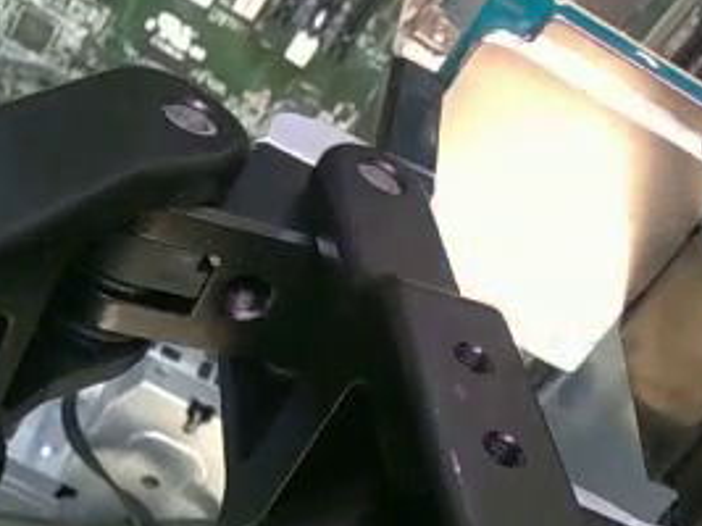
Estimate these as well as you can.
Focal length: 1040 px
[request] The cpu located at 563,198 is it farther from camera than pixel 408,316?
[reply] Yep.
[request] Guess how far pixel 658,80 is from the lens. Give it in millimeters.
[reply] 135 mm.
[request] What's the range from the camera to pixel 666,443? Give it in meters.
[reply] 0.132 m.
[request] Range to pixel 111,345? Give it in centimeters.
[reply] 10.6 cm.
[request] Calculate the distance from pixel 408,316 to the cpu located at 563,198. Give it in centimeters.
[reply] 5.8 cm.
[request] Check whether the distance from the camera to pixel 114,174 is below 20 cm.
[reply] Yep.
